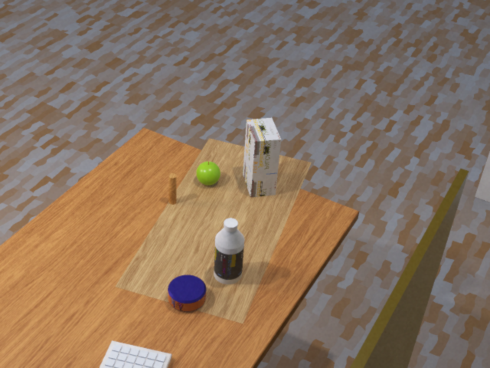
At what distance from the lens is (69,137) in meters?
3.197

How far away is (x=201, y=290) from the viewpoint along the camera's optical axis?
1.628m

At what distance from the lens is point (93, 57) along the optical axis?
3.735 meters

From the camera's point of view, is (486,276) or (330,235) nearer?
(330,235)

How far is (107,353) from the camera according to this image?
4.954 ft

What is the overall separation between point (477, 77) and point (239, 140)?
1.372 m

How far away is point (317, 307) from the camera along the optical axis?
8.280 ft

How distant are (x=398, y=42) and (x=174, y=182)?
8.273ft

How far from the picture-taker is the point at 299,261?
1.764 meters

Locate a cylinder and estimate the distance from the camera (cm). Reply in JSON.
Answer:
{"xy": [172, 188], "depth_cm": 186.6}

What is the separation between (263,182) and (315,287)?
797mm

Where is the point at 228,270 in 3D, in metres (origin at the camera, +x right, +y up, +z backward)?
(-0.037, -0.194, -1.666)

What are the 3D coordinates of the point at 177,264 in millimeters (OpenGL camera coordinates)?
(-159, -189, -1734)

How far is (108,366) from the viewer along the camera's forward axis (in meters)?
1.486

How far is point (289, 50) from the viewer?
153.55 inches

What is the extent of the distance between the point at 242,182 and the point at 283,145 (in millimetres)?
1281

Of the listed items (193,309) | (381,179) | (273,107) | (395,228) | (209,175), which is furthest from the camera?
(273,107)

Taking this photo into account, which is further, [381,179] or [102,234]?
[381,179]

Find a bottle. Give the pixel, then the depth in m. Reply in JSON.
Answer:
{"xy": [229, 253], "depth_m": 1.632}
